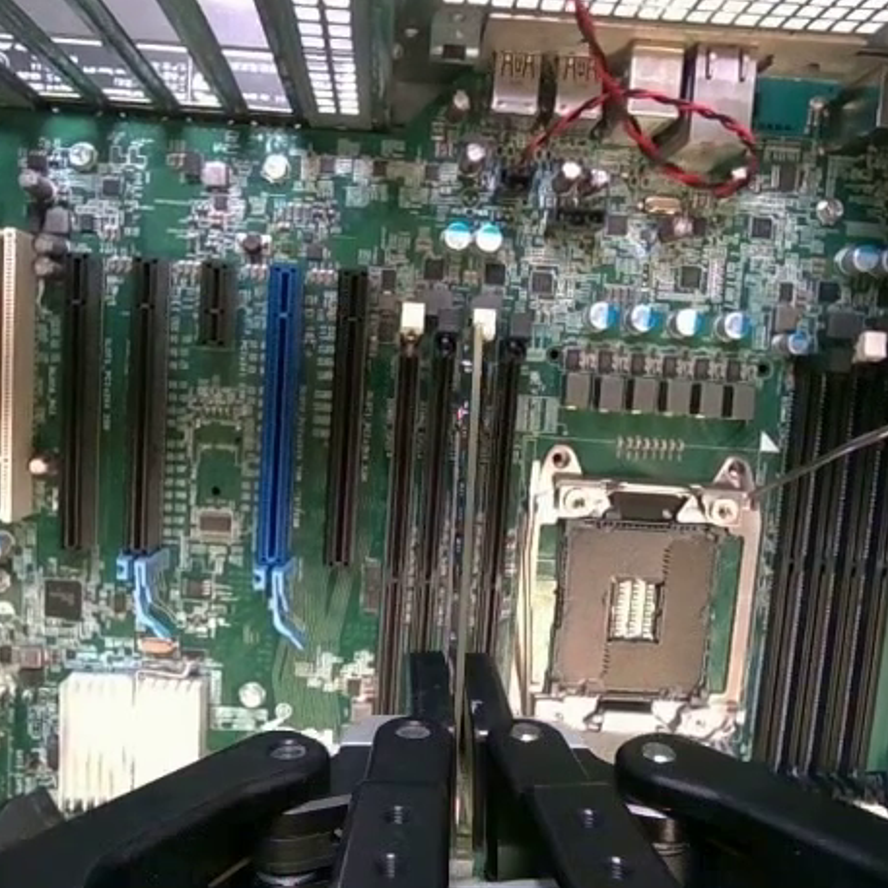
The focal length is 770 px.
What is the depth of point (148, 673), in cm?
24.1
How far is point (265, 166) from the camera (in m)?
0.23
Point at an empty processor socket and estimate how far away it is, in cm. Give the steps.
Pixel: (638, 597)
Edges: (627, 696), (641, 525)
Apparent size = √((641 - 627)² + (696 - 525)²) = 172 px
Real size ≈ 5.6 cm
Distance = focal length × real size / apparent size = 770 × 5.6 / 172 = 25.1 cm
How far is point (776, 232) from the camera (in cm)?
23.5
